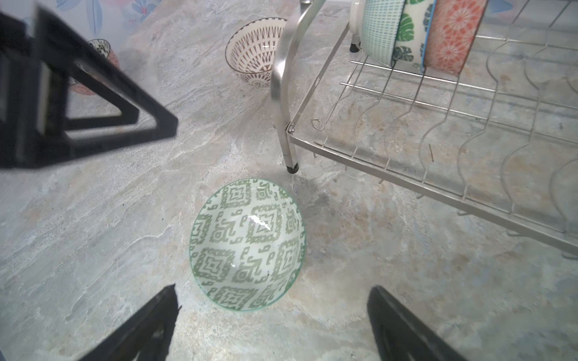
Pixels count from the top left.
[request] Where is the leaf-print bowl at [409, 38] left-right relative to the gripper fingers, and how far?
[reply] right by 13.4 cm
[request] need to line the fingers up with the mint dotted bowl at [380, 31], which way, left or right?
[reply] right
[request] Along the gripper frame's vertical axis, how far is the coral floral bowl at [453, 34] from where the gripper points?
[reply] up by 11.6 cm
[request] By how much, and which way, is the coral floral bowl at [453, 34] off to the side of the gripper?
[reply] right by 16.2 cm
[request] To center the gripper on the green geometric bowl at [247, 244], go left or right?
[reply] left
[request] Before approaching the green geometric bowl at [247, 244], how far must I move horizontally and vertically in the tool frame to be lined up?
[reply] left by 3.0 cm / down by 9.0 cm
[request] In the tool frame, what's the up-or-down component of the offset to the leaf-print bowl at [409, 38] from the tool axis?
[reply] up by 11.5 cm
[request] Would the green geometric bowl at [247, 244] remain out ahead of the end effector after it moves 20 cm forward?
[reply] no
